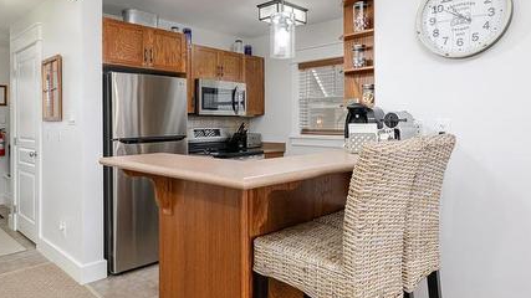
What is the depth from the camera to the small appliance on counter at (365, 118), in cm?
196.5
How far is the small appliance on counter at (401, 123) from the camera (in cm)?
205.1
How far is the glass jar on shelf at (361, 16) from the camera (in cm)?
250.2
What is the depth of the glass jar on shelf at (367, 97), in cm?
251.8
